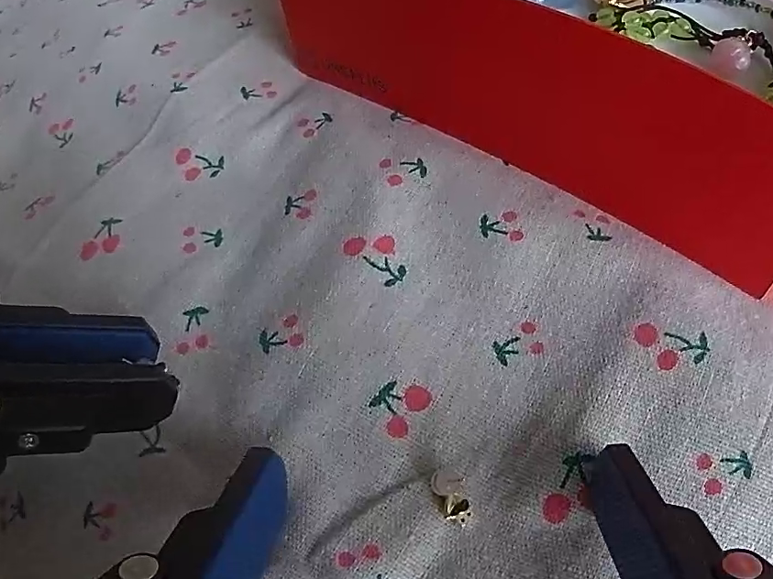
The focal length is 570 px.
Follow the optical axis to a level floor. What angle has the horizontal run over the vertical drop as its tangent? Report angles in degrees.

32

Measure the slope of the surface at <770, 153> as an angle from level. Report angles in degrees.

87

